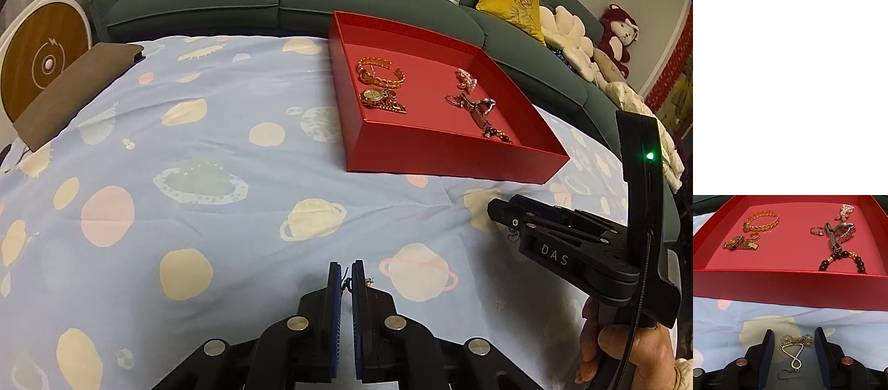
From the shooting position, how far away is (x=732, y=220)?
9.42 inches

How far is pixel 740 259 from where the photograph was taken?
192 millimetres

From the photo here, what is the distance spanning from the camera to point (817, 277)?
0.332ft

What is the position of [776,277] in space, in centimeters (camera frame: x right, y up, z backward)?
(-1.0, 1.1, -10.8)

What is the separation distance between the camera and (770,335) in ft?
0.362

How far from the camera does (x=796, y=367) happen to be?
0.110 metres

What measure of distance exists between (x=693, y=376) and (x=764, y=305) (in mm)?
95

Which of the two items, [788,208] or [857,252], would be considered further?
[788,208]

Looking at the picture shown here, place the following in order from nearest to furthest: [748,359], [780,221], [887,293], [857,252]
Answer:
[748,359], [887,293], [857,252], [780,221]

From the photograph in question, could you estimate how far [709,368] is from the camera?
115 millimetres

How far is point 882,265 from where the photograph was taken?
0.514 ft

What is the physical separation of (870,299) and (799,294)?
5.9 cm

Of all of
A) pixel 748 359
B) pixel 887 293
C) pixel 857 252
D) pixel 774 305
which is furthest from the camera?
pixel 857 252

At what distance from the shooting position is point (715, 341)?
0.130 metres

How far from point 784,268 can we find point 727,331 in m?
0.092

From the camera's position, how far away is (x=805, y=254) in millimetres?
182

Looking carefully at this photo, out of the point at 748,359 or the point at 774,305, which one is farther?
the point at 774,305

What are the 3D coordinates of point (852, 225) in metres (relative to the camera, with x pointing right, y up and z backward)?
(0.079, 0.087, -0.171)

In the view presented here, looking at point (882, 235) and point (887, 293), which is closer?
point (887, 293)

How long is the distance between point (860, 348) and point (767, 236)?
0.190 metres

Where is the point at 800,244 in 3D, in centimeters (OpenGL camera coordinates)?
(1.3, 6.3, -19.4)

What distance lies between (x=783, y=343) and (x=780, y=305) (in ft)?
0.120

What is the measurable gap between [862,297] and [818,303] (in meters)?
0.038
